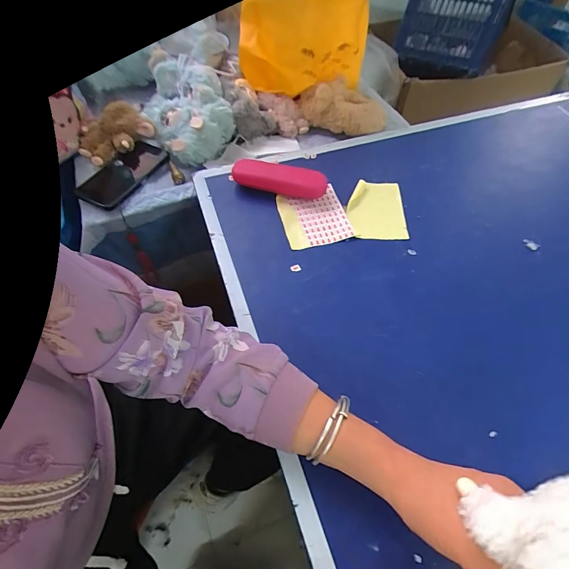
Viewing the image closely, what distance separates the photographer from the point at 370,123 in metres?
0.631

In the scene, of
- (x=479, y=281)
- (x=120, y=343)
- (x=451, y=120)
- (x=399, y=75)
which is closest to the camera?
(x=120, y=343)

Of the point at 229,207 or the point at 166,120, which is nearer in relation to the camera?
the point at 229,207

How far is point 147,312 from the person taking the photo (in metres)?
0.296

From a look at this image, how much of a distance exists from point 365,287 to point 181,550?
0.712 m

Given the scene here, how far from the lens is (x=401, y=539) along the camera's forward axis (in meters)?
0.315

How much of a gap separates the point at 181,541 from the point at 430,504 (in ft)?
2.339

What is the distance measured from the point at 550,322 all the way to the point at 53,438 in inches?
21.82

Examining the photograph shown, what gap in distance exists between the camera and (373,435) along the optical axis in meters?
0.299

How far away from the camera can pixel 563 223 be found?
1.772 feet

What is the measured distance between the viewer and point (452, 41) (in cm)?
125.7

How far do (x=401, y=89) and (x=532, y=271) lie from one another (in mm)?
1069

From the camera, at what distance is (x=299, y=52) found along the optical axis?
1.884 feet

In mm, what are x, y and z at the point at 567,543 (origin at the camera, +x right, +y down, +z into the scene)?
(150, 138, 181)

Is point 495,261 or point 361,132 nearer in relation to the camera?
point 495,261

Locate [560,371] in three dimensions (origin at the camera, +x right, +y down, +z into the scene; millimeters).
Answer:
(330, 104, 406)

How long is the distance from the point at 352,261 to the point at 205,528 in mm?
687

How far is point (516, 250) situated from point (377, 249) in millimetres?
208

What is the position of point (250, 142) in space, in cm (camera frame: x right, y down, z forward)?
(-6.4, -26.3, 63.0)

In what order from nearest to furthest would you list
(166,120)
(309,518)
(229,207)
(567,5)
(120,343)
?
(120,343) < (309,518) < (229,207) < (166,120) < (567,5)

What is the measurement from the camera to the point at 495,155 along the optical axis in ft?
2.064

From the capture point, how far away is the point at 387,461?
0.280m

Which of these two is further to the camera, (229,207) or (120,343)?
(229,207)
